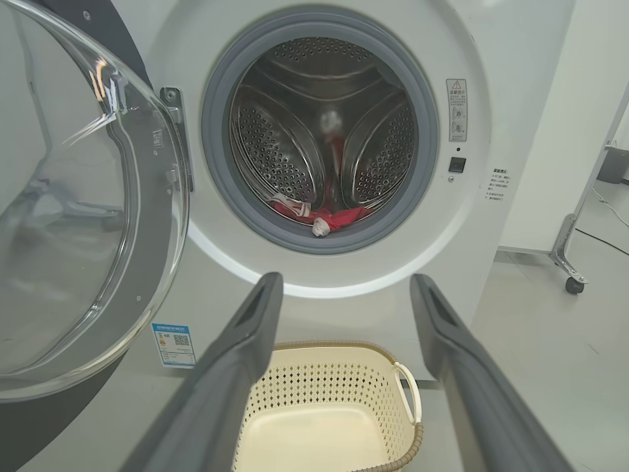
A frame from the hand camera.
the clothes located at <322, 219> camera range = 0.552 m
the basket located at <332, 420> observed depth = 0.570 m
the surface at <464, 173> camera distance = 0.455 m
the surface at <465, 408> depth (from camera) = 0.060 m
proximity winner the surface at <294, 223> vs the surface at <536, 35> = the surface at <536, 35>
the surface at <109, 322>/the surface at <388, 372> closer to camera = the surface at <109, 322>
